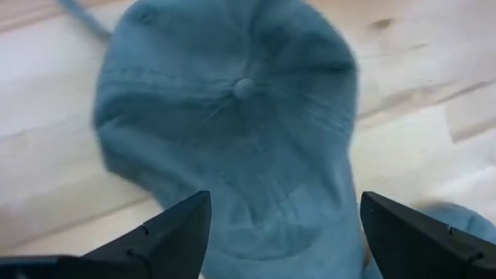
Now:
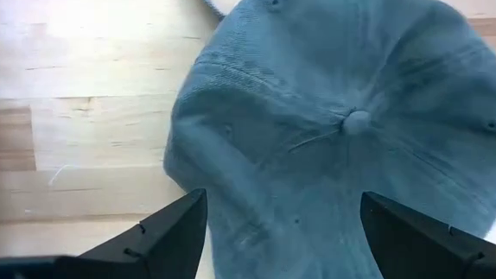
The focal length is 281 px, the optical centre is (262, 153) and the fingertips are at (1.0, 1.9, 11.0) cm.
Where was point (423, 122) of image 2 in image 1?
[293, 74]
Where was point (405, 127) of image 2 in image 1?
[282, 81]
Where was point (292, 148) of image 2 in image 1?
[204, 122]
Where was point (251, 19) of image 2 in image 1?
[130, 34]
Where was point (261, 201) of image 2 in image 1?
[190, 170]
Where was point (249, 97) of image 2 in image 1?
[146, 95]
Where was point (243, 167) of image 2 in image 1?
[166, 148]
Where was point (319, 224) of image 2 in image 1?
[242, 174]
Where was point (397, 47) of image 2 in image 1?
[252, 26]
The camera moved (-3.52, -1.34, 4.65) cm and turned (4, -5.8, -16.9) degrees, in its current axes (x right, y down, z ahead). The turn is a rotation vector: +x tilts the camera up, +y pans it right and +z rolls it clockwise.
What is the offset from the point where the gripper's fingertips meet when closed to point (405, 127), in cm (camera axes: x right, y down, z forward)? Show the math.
Same point in image 1: (282, 81)
Lens distortion: small
Corrected for the turn = (282, 81) rotated by (-4, 5.8, 16.9) degrees = (327, 113)
Shift in x = 327 - 405 = -78 px
Pixels from centre = 327 - 262 = 65 px
Depth = (focal length · move right - pixels from centre · move ahead) / shift = (281 · (-3.52) - 65 · 4.65) / (-78) = (-989.12 - 302.25) / (-78) = -1291.37 / (-78) = 16.6 cm
Right of the camera = (x - centre x) · depth / focal length = (405 - 262) · 16.6 / 281 = 8.4 cm
Down from the camera = (y - centre y) · depth / focal length = (127 - 153) · 16.6 / 281 = -1.5 cm
From the fingertips = (right, down, depth) - fingertips = (8.4, -1.5, 16.6) - (1.0, 1.9, 11.0) = (7.4, -3.4, 5.6) cm
Between the fingers? no
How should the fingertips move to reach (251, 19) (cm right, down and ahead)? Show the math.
Same point in image 1: (130, 34)
Lens distortion: small
Corrected for the turn = (130, 34) rotated by (-4, 5.8, 16.9) degrees = (200, 33)
Shift in x = 200 - 251 = -51 px
Pixels from centre = 200 - 262 = -62 px
Depth = (focal length · move right - pixels from centre · move ahead) / shift = (281 · (-3.52) - (-62) · 4.65) / (-51) = (-989.12 - (-288.3)) / (-51) = -700.82 / (-51) = 13.7 cm
Right of the camera = (x - centre x) · depth / focal length = (251 - 262) · 13.7 / 281 = -0.5 cm
Down from the camera = (y - centre y) · depth / focal length = (19 - 153) · 13.7 / 281 = -6.5 cm
From the fingertips = (right, down, depth) - fingertips = (-0.5, -6.5, 13.7) - (1.0, 1.9, 11.0) = (-1.5, -8.4, 2.7) cm
Between the fingers? no
